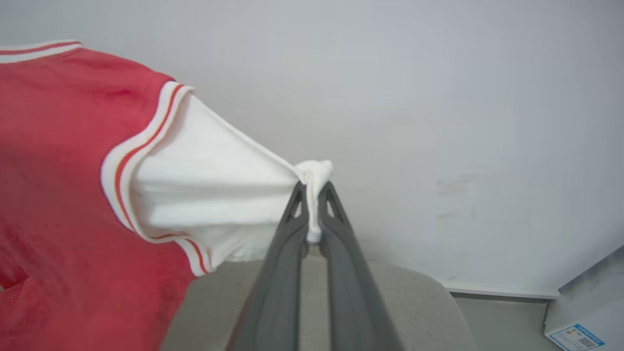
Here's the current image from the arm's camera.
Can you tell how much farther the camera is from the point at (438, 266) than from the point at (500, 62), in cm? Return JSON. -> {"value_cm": 30.3}
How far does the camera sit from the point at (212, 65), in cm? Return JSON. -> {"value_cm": 38.0}
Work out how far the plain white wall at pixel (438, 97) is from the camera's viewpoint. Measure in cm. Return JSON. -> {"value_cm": 39.8}
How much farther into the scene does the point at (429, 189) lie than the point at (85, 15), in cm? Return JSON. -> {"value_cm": 16.6}
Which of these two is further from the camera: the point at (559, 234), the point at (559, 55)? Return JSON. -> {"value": "point at (559, 234)"}
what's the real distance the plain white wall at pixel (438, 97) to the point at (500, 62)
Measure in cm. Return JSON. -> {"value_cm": 10.2}
